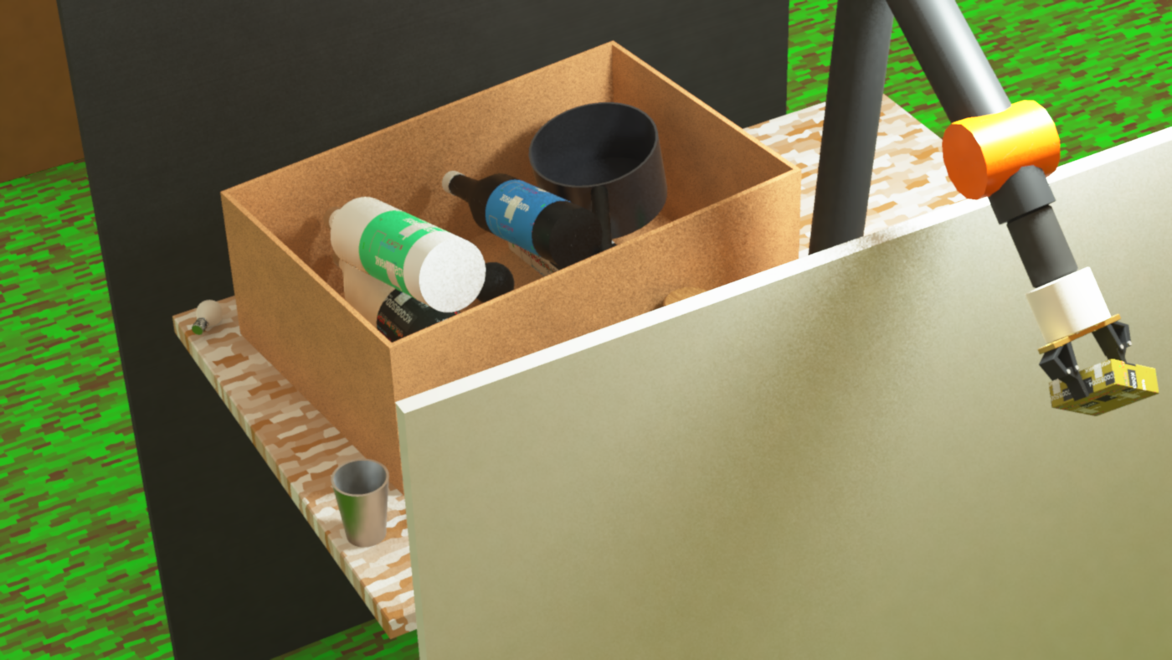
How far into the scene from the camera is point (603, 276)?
2906 millimetres

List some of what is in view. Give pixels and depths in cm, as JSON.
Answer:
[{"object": "pot", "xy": [603, 165], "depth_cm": 325.9}, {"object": "ball", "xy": [496, 281], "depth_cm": 314.4}]

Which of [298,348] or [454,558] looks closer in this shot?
[454,558]

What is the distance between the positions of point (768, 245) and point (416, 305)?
44.9cm

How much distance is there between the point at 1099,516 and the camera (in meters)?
3.063

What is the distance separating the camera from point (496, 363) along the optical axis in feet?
9.419

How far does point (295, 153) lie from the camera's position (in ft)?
11.344

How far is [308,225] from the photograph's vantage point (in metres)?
3.121

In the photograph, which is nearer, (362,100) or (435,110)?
(435,110)

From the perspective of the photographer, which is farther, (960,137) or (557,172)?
(557,172)

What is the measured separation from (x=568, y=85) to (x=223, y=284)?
616 mm

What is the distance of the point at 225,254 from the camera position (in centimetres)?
349.0

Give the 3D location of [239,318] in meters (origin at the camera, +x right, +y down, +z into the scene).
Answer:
(-0.446, -0.015, 3.135)

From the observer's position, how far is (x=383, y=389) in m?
2.815

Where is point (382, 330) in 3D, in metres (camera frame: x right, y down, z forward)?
(-0.252, 0.001, 3.011)

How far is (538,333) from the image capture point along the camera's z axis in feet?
9.475

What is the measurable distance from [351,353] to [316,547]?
1084 mm

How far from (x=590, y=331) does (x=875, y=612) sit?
1.583 ft
